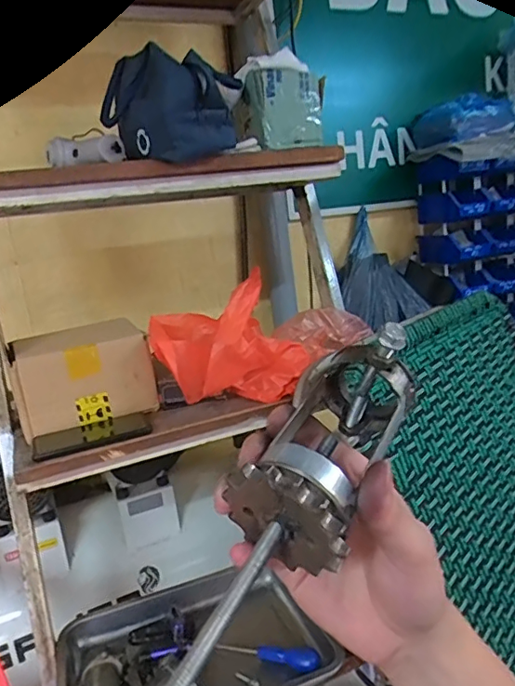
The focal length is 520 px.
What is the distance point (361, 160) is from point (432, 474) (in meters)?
1.016

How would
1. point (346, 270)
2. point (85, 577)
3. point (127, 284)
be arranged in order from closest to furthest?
point (85, 577), point (127, 284), point (346, 270)

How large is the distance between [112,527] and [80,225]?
691mm

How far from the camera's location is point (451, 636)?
27.5cm

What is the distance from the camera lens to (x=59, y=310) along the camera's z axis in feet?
4.134

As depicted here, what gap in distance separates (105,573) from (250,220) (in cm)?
89.8

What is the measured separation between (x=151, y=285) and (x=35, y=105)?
0.474 metres

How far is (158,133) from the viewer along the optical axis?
29.34 inches

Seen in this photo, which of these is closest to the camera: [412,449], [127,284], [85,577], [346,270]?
[412,449]

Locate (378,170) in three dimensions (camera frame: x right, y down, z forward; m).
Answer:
(0.347, -0.493, 1.496)

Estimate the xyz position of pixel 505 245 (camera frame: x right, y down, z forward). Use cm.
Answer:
(72.1, -28.3, 152.2)

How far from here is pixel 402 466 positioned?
0.718 metres

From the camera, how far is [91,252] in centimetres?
126.7

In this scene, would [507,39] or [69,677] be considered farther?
[507,39]

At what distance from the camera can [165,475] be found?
3.719 feet

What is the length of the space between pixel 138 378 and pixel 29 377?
154mm

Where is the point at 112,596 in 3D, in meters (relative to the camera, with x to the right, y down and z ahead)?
(-0.295, 0.517, 1.067)

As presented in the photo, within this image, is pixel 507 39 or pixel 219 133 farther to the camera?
pixel 507 39

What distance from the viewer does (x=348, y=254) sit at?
5.054ft

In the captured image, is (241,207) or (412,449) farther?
(241,207)

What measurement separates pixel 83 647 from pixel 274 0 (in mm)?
1422

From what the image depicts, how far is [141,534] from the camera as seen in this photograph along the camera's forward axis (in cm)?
109.7

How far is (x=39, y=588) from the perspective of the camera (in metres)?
0.804
